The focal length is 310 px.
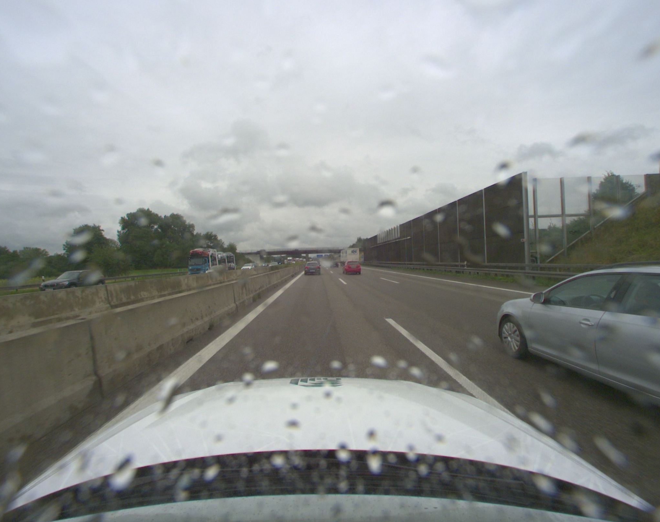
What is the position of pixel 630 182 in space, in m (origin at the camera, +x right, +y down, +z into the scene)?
(26.85, -6.93, 29.87)

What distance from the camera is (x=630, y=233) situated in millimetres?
21153

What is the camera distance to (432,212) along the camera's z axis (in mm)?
38717

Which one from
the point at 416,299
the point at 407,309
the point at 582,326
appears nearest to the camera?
the point at 582,326

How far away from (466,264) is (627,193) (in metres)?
16.2

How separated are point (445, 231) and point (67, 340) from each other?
3554 centimetres

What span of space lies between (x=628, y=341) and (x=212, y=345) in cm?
561

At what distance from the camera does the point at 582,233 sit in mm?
24191

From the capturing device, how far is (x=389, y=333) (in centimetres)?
647

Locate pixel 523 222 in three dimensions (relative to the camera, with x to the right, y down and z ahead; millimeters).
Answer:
(12993, -2545, 22105)

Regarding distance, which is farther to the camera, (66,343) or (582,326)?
(582,326)

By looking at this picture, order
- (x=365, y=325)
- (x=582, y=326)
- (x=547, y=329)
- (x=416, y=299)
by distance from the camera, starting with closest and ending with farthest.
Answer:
1. (x=582, y=326)
2. (x=547, y=329)
3. (x=365, y=325)
4. (x=416, y=299)

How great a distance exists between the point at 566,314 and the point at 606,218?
27191 mm

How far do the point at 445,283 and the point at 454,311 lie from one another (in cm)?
1054

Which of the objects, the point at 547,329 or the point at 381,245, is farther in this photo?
the point at 381,245

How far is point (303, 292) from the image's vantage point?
15238mm

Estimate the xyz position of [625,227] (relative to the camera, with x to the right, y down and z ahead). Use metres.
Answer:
(19.48, -2.18, 22.09)

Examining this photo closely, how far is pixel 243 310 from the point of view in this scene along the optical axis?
31.9ft

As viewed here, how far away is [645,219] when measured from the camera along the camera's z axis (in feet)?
69.9

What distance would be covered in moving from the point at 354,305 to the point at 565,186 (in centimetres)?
2203

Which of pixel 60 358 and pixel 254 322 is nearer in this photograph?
pixel 60 358

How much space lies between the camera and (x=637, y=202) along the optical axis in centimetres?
2403

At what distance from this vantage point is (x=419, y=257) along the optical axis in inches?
1730
